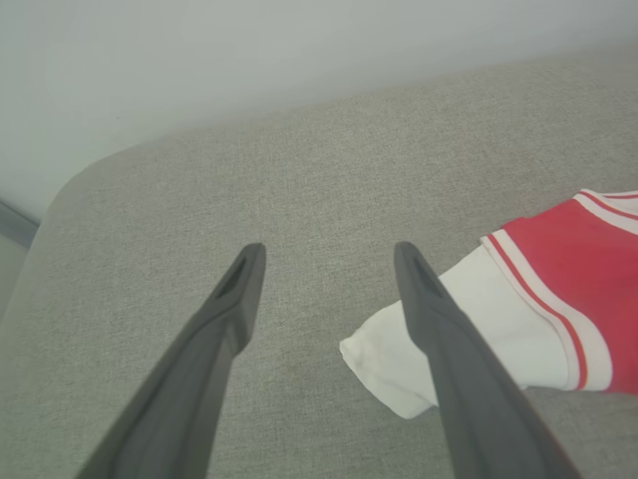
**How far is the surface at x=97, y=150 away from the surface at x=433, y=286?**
67.0 centimetres

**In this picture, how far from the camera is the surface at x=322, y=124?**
34.4 centimetres

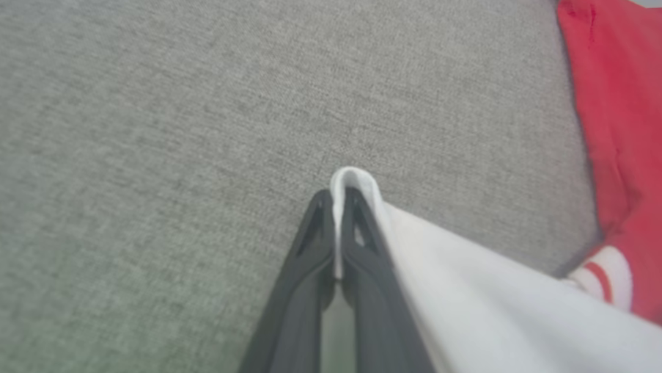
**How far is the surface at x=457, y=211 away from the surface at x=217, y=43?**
9.8 centimetres

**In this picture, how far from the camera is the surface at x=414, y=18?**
15.5 centimetres

